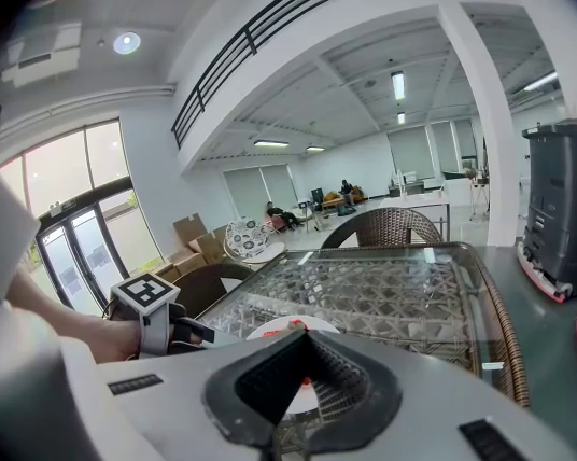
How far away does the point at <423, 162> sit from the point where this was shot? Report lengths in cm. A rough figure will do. Close to 390 cm.
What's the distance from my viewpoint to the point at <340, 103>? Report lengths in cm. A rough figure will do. The depth is 283 cm.
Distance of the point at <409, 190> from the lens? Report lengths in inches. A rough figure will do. Approximately 102 in.
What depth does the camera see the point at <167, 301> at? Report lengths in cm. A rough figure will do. The depth is 16 cm.
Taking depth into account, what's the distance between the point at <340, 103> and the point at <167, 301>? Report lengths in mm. Around 3962 mm, point to point.
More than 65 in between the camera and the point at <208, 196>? Yes.
